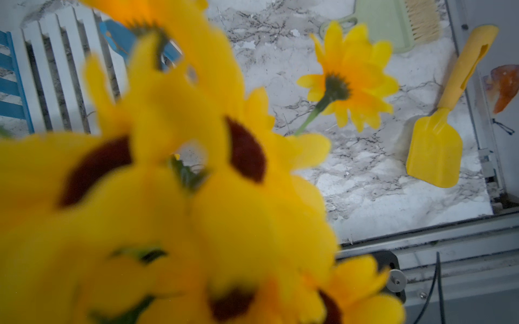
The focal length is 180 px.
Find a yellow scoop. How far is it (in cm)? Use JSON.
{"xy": [433, 151], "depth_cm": 24.6}
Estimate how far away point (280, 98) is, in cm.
27.9
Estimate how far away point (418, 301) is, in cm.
25.5
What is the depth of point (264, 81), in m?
0.28
